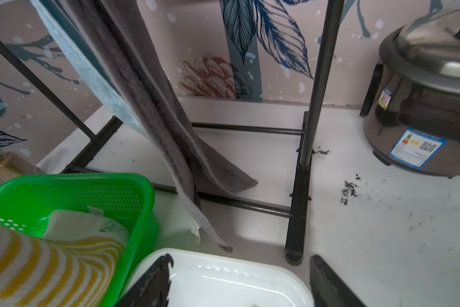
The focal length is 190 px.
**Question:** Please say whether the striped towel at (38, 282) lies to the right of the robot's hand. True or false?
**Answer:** false

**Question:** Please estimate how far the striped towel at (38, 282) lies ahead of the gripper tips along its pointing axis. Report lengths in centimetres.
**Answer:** About 3.9 centimetres.

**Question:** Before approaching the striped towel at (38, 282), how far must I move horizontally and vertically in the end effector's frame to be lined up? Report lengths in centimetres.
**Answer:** 17.6 centimetres left / 7.9 centimetres down.

